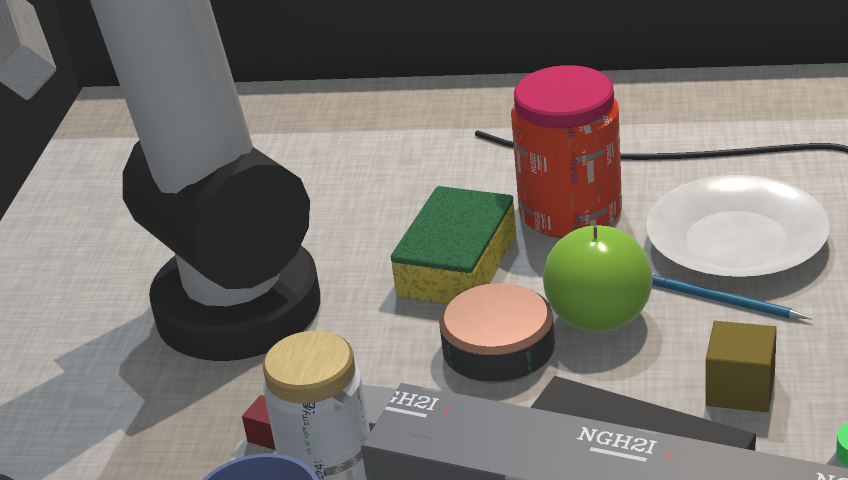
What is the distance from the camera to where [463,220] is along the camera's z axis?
48.44 inches

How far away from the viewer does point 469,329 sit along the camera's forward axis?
112.1 centimetres

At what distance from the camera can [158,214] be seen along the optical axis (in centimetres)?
113.8

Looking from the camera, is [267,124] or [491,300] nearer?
[491,300]

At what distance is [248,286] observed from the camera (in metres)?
1.150

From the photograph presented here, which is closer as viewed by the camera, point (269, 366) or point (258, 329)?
point (269, 366)

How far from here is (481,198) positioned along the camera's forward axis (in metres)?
1.254

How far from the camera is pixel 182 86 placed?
1062mm

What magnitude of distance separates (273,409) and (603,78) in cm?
43.9

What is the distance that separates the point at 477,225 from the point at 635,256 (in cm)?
15.1

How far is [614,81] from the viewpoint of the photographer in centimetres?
147.5

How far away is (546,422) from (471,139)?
2.102 feet

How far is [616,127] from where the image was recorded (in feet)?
4.029

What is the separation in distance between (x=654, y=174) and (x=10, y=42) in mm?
652

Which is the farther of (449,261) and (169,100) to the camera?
(449,261)

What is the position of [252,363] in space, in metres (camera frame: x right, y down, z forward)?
(-0.132, 0.095, 1.171)

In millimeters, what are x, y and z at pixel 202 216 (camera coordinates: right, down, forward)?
(-159, -17, 1096)
